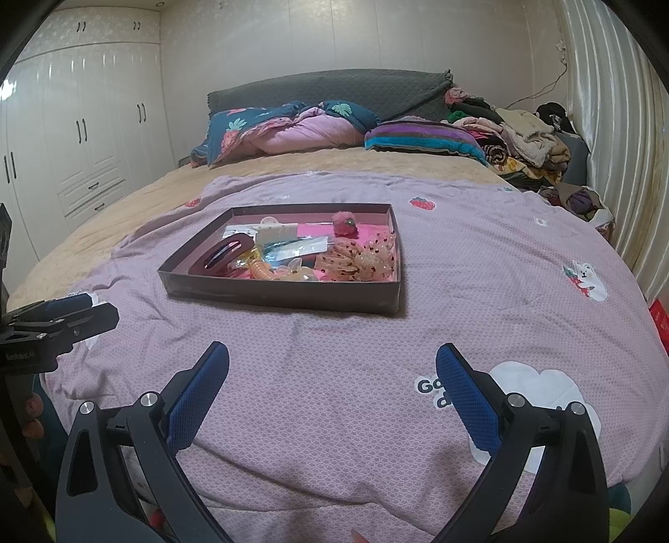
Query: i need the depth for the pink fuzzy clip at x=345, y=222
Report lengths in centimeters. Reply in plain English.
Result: The estimated depth of the pink fuzzy clip at x=345, y=222 from the camera is 39.1 centimeters.
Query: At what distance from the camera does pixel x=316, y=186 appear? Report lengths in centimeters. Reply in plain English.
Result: In camera coordinates, pixel x=316, y=186 has a depth of 62.3 centimeters.
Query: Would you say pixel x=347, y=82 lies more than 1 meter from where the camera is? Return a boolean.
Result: true
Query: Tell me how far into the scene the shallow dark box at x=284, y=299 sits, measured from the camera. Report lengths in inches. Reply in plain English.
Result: The camera is separated from the shallow dark box at x=284, y=299 by 10.5 inches.
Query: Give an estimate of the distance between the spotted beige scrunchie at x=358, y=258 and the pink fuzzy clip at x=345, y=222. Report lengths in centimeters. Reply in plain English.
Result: Measured in 3D, the distance from the spotted beige scrunchie at x=358, y=258 to the pink fuzzy clip at x=345, y=222 is 12.5 centimeters.
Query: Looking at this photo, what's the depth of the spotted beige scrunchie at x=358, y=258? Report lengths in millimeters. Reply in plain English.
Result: The camera sees the spotted beige scrunchie at x=358, y=258 at a depth of 284 millimeters.
